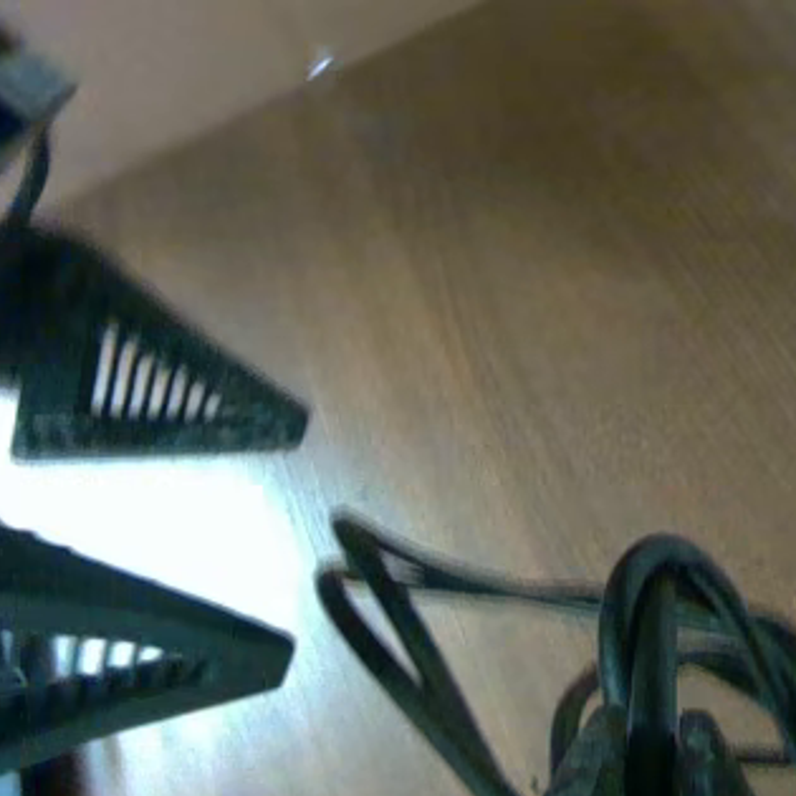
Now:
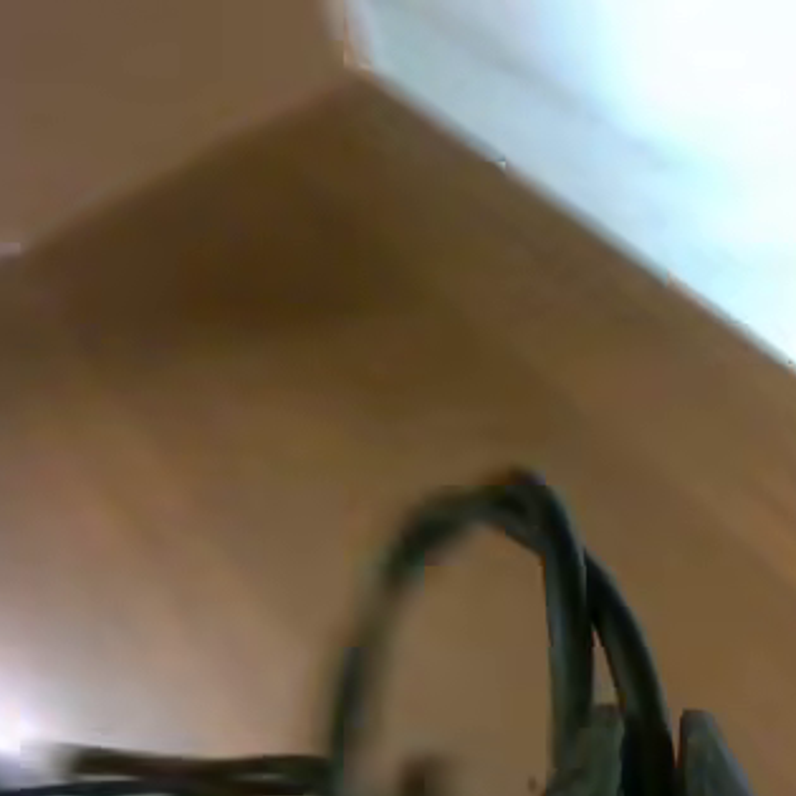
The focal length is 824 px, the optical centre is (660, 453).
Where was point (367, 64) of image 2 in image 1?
out of view
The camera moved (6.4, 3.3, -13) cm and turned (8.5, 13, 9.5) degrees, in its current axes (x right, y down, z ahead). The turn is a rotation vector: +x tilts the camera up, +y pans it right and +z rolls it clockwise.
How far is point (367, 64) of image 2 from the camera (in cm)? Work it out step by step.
In image 1: out of view, so can't triangulate
Depth by eye: about 90.0 cm
